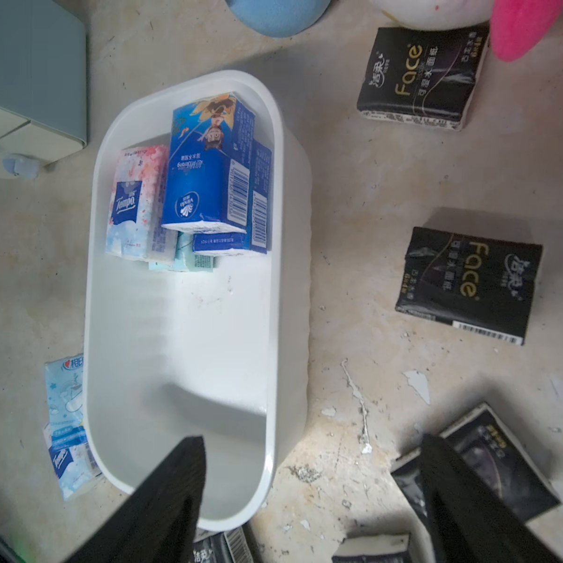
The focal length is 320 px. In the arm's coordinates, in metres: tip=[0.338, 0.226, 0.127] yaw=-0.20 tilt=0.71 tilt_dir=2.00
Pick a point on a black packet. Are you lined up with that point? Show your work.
Black packet: at (468, 284)
Going straight down, the gripper lands at: (382, 380)
Error right in the picture: about 0.048 m
Error up in the picture: about 0.054 m
Picture right, in the arm's axes = (cos(yaw), sin(yaw)) = (cos(-0.20), sin(-0.20)) = (0.980, -0.199)
Picture up, in the arm's axes = (-sin(yaw), cos(yaw)) = (0.199, 0.980)
Move = error right * picture right + error up * picture up = 0.048 * (0.980, -0.199) + 0.054 * (0.199, 0.980) = (0.058, 0.043) m
Goal = tip + move = (0.338, 0.226) + (0.058, 0.043) = (0.396, 0.269) m
Length of the move = sqrt(0.058^2 + 0.043^2) = 0.072 m
Lined up (within 0.02 m)? 0.072 >= 0.02, so no
